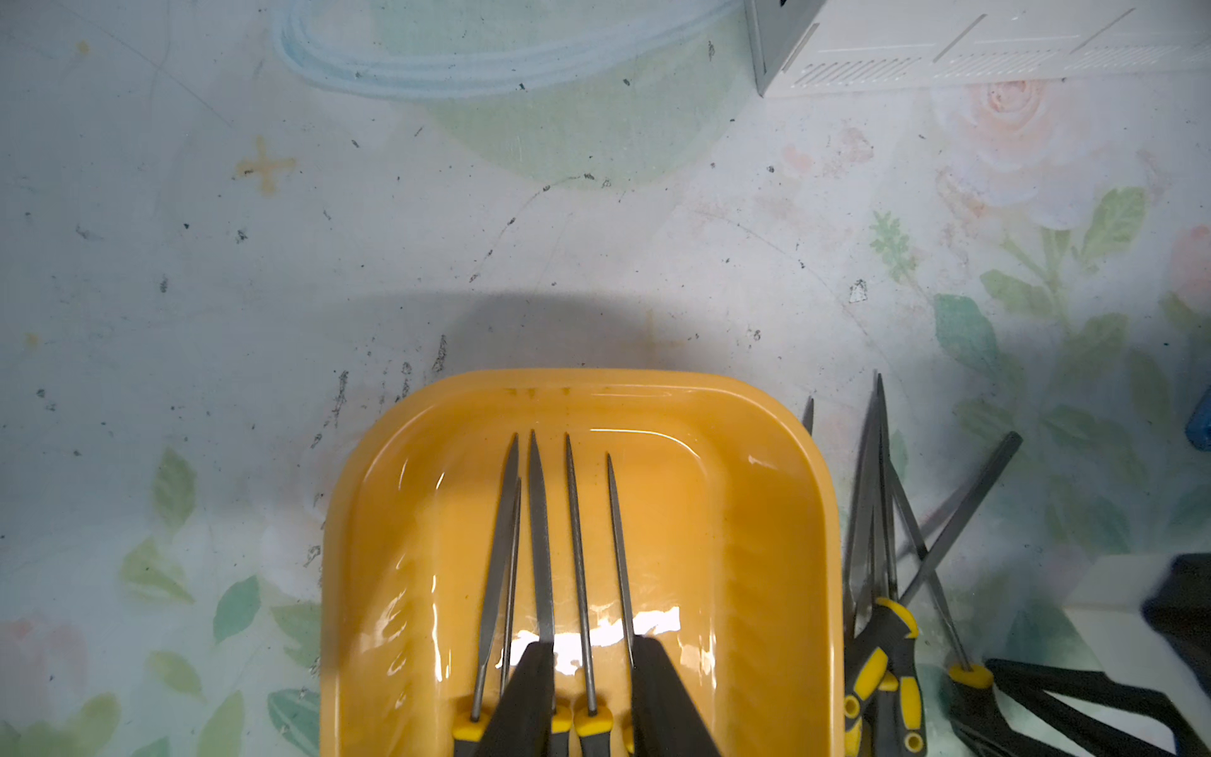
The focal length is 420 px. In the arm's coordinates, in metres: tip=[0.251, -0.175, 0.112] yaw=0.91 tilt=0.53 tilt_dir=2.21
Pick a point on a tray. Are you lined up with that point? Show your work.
Tray: pixel (725, 484)
Where the gripper would land: (558, 531)
Gap right in the picture: about 0.079 m
Gap up in the picture: about 0.020 m
Picture right, in the arm's axes = (cos(yaw), sin(yaw)) = (cos(0.91), sin(0.91)) = (0.614, 0.790)
Picture up, in the arm's axes = (-sin(yaw), cos(yaw)) = (-0.790, 0.614)
Move = gap right * picture right + gap up * picture up = 0.079 * (0.614, 0.790) + 0.020 * (-0.790, 0.614) = (0.033, 0.075) m
Target = tip + move = (0.251, -0.175) + (0.033, 0.075) = (0.284, -0.100) m
Length of the move = sqrt(0.033^2 + 0.075^2) = 0.082 m
Lined up (within 0.02 m)? 0.082 >= 0.02, so no
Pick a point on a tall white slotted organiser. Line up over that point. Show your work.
Tall white slotted organiser: pixel (826, 45)
Where the gripper would land: (558, 531)
Gap right in the picture: about 0.116 m
Gap up in the picture: about 0.204 m
Picture right, in the arm's axes = (cos(yaw), sin(yaw)) = (cos(0.91), sin(0.91)) = (0.614, 0.790)
Picture up, in the arm's axes = (-sin(yaw), cos(yaw)) = (-0.790, 0.614)
Move = gap right * picture right + gap up * picture up = 0.116 * (0.614, 0.790) + 0.204 * (-0.790, 0.614) = (-0.090, 0.217) m
Target = tip + move = (0.251, -0.175) + (-0.090, 0.217) = (0.161, 0.042) m
Length of the move = sqrt((-0.090)^2 + 0.217^2) = 0.235 m
Already lined up (within 0.02 m)? 0.235 >= 0.02, so no
